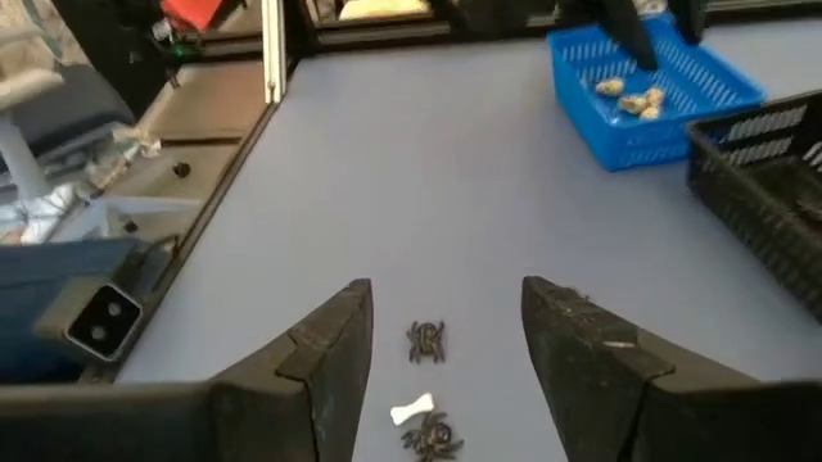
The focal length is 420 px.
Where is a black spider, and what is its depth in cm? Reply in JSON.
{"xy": [427, 336], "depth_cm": 27.4}
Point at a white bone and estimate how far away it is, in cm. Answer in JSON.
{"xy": [411, 410], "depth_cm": 24.4}
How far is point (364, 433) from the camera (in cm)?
24.4
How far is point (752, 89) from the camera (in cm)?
30.5
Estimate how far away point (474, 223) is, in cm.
33.5
